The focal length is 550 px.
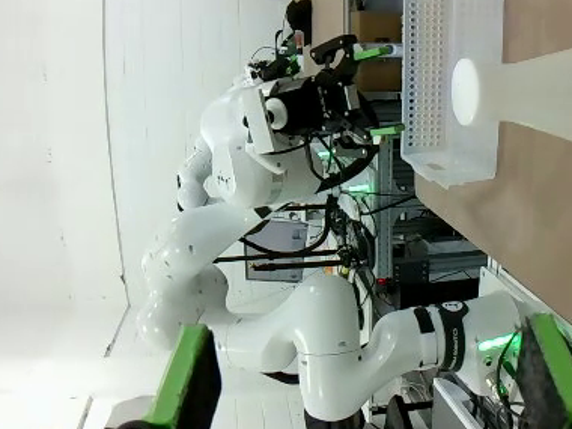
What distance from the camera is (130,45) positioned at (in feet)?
15.46

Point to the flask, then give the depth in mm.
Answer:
(568, 91), 484 mm

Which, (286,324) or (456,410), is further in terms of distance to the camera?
(456,410)

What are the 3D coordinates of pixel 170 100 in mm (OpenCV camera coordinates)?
(-1071, -1039, 4888)

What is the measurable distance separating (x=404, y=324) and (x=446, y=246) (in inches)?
55.99

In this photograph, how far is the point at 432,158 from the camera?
0.83m

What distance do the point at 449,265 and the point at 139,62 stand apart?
3.65m

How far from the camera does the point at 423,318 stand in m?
0.90

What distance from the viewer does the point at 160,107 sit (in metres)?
4.90

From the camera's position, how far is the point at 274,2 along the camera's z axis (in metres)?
4.74

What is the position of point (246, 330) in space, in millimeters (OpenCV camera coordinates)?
(-69, 195, 910)

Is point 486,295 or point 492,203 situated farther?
point 486,295

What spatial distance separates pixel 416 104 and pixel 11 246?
5236 millimetres

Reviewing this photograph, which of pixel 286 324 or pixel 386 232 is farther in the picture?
pixel 386 232

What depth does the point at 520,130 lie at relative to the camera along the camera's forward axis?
24.38 inches

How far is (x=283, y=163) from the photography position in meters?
0.71

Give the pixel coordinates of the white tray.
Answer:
(443, 77)

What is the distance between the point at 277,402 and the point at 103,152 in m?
2.77

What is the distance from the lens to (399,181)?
199.7 centimetres
